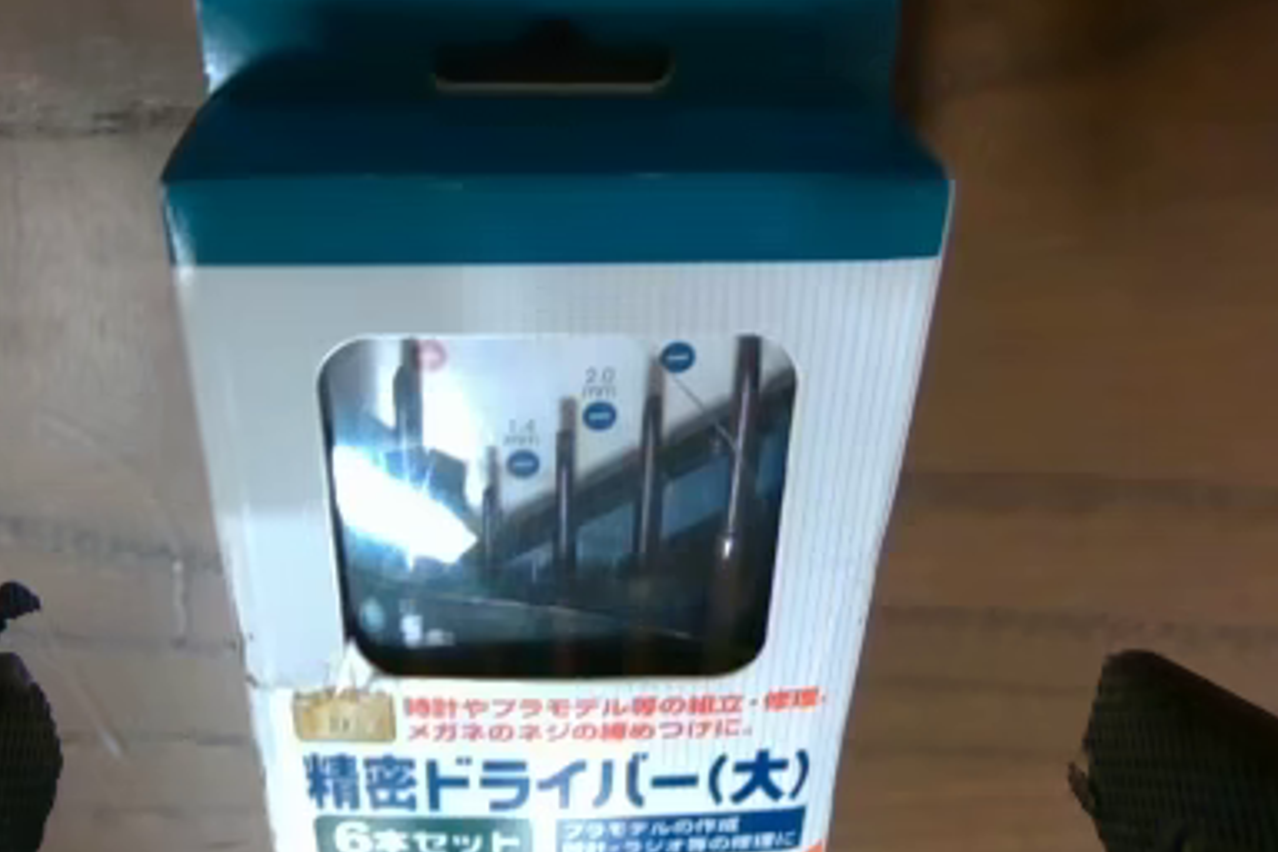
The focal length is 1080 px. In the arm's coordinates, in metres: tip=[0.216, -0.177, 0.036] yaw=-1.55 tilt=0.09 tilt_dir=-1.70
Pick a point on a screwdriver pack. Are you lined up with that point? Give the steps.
Screwdriver pack: at (557, 198)
Going straight down, the gripper lands at: (535, 549)
Offset right in the picture: about 0.002 m
Offset up in the picture: about 0.041 m
Picture right, in the arm's axes = (cos(yaw), sin(yaw)) = (cos(-1.55), sin(-1.55)) = (0.021, -1.000)
Picture up, in the arm's axes = (-sin(yaw), cos(yaw)) = (1.000, 0.021)
Move = offset right * picture right + offset up * picture up = 0.002 * (0.021, -1.000) + 0.041 * (1.000, 0.021) = (0.041, -0.001) m
New position = tip + move = (0.216, -0.177) + (0.041, -0.001) = (0.257, -0.178) m
Length of the move = sqrt(0.041^2 + (-0.001)^2) = 0.041 m
Lined up (within 0.02 m)? 0.041 >= 0.02, so no
